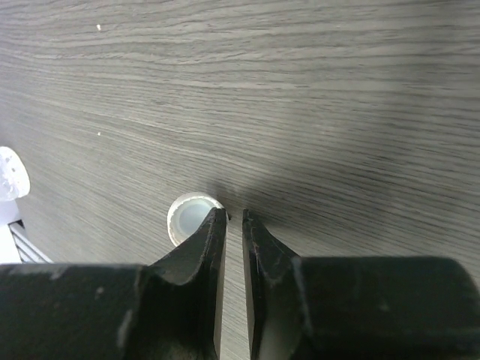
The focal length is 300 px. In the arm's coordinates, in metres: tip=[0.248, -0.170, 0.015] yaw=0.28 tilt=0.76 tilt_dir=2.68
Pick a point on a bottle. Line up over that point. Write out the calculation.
Bottle: pixel (13, 175)
Spot straight below the gripper: (241, 212)
Error right in the picture ≈ -0.315 m
Error up in the picture ≈ -0.050 m (measured parallel to the ground, though from here the point appears above the landing spot)
Picture right, in the arm's axes = (cos(yaw), sin(yaw)) = (cos(0.28), sin(0.28)) = (0.961, 0.276)
Picture up, in the arm's axes = (-sin(yaw), cos(yaw)) = (-0.276, 0.961)
Move = error right × picture right + error up × picture up = -0.315 × (0.961, 0.276) + (-0.050) × (-0.276, 0.961) = (-0.289, -0.135) m
Goal = tip + move = (0.248, -0.170) + (-0.289, -0.135) = (-0.041, -0.305) m
Length of the move = √((-0.289)² + (-0.135)²) = 0.319 m
Already lined up (within 0.02 m)? 0.319 ≥ 0.02, so no
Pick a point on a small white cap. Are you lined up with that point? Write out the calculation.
Small white cap: pixel (189, 210)
Spot straight below the gripper: (241, 212)
Error right in the picture ≈ -0.033 m
Error up in the picture ≈ -0.007 m
Picture right, in the arm's axes = (cos(yaw), sin(yaw)) = (cos(0.28), sin(0.28)) = (0.961, 0.276)
Picture up, in the arm's axes = (-sin(yaw), cos(yaw)) = (-0.276, 0.961)
Move = error right × picture right + error up × picture up = -0.033 × (0.961, 0.276) + (-0.007) × (-0.276, 0.961) = (-0.030, -0.016) m
Goal = tip + move = (0.248, -0.170) + (-0.030, -0.016) = (0.218, -0.186) m
Length of the move = √((-0.030)² + (-0.016)²) = 0.034 m
Lined up (within 0.02 m)? 0.034 ≥ 0.02, so no
